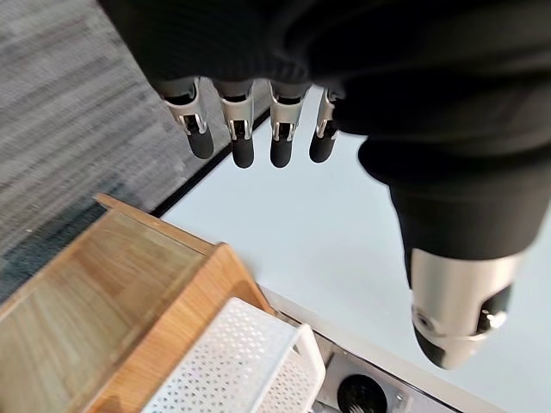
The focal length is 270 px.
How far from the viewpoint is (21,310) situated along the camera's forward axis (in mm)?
480

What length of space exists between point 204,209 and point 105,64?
1.314ft

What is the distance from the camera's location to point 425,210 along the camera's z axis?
0.060 m

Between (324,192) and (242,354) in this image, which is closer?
(242,354)

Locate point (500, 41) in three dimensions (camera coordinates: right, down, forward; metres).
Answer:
(0.032, -0.026, 0.039)

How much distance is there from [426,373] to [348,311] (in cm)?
12.4

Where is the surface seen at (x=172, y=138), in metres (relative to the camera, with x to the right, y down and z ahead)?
(-0.319, -0.246, 0.791)

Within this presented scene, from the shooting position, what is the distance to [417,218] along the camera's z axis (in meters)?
0.064

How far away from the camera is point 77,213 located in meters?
0.643

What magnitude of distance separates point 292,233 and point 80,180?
0.514 metres

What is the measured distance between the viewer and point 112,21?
0.207 feet

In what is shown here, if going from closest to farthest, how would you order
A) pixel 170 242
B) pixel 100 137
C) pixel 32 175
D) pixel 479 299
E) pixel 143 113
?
1. pixel 479 299
2. pixel 170 242
3. pixel 32 175
4. pixel 100 137
5. pixel 143 113

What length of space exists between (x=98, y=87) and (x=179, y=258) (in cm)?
49.7

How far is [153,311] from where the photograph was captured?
366 mm

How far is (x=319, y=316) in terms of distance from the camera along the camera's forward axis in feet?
1.420

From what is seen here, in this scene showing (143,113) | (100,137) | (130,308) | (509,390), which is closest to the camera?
(509,390)

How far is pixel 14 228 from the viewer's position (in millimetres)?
561

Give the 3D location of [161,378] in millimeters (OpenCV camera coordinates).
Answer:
(-164, 214, 371)

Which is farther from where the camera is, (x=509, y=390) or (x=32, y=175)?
(x=32, y=175)

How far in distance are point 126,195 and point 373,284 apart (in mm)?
653

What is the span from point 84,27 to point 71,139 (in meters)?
0.245

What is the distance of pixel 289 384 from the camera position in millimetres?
468

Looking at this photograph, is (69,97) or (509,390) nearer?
(509,390)
